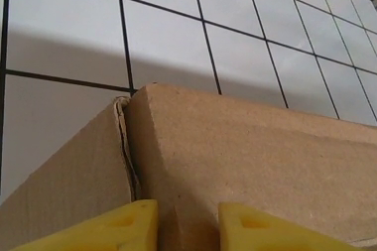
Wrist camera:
The lateral shift required before the jaws line up with the box at column 312, row 156 is 43 mm right.
